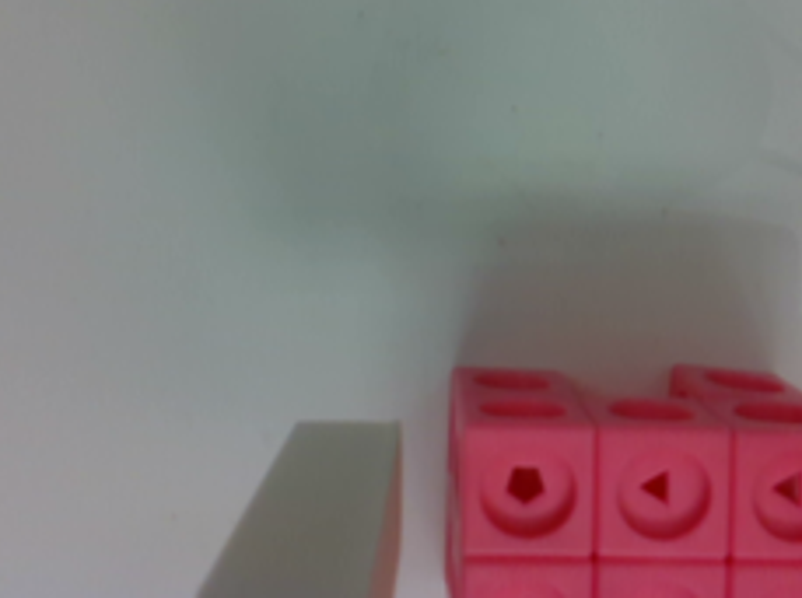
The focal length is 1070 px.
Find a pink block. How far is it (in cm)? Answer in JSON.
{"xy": [663, 449], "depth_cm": 15.7}
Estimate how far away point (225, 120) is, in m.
0.19
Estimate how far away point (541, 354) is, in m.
0.19
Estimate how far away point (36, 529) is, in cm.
18.7
